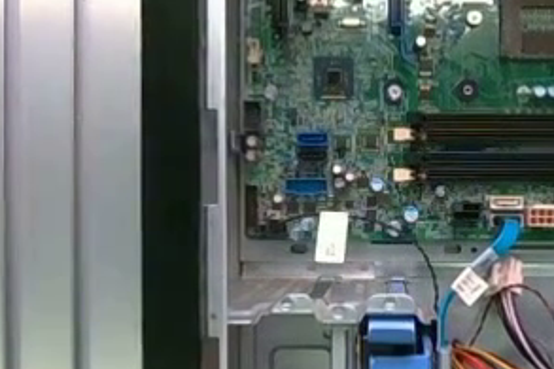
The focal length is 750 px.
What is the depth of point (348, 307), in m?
0.26
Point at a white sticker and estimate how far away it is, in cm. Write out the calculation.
Location: (331, 220)
Edge pixels: (329, 261), (335, 212)
Size in the image = √((335 − 329)² + (261 − 212)²) = 49 px
Actual size ≈ 2.3 cm
Depth = focal length × actual size ÷ size in the image = 750 × 2.3 ÷ 49 = 35.2 cm
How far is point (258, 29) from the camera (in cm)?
39.6
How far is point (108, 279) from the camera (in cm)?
41.6
